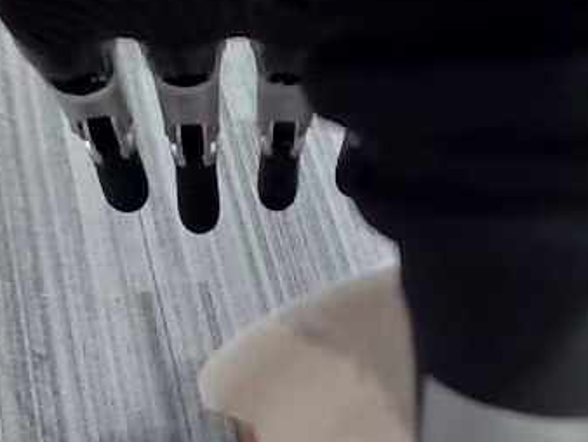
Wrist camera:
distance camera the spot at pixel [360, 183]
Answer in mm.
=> about 68 millimeters
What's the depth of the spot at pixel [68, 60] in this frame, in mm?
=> about 96 millimeters
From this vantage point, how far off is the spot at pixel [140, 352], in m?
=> about 0.57 meters
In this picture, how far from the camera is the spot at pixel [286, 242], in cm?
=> about 68 centimeters
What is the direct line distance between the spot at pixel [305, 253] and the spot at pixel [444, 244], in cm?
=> about 62 centimeters
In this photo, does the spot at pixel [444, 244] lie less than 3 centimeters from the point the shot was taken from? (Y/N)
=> N
